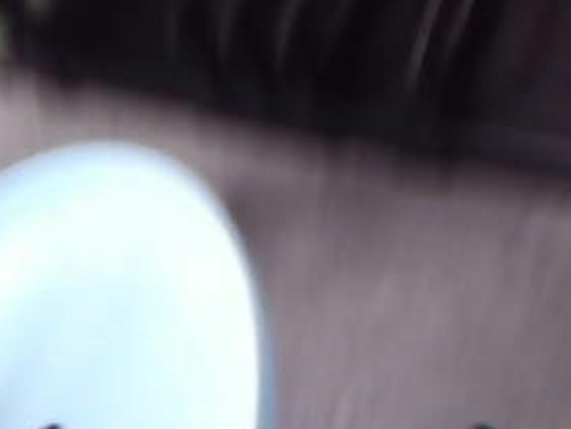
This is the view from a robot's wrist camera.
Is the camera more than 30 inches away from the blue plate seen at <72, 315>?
Nope.
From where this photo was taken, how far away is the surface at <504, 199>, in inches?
13.8 inches.
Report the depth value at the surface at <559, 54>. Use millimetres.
355 millimetres.
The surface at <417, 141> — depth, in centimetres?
32.9 centimetres.
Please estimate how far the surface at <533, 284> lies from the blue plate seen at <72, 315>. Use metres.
0.171 metres.
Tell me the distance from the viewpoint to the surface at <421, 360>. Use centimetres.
34.3 centimetres.
